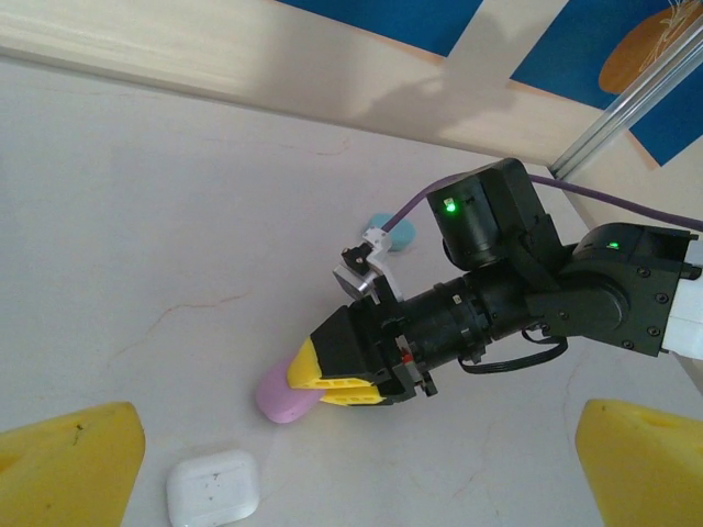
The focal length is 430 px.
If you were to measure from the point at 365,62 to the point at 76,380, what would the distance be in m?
0.500

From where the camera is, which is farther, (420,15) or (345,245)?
(420,15)

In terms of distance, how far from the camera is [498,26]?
1.935 ft

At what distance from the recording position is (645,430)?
74mm

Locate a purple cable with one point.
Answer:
[615, 203]

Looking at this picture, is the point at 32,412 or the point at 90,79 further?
the point at 90,79

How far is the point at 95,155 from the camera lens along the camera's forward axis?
0.421 m

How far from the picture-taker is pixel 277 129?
22.18 inches

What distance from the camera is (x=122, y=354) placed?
0.325 meters

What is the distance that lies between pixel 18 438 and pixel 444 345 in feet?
0.885

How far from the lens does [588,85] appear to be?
726 millimetres

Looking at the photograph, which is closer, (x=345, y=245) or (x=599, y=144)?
(x=345, y=245)

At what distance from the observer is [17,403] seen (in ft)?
0.920

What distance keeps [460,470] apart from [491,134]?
58.3 cm

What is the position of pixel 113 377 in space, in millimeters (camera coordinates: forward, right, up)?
(314, -174, -84)

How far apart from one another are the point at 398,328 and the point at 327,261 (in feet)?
0.584

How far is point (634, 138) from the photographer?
2.556 ft

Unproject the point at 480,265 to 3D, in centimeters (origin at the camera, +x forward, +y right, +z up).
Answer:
(30.9, 9.2, -0.2)
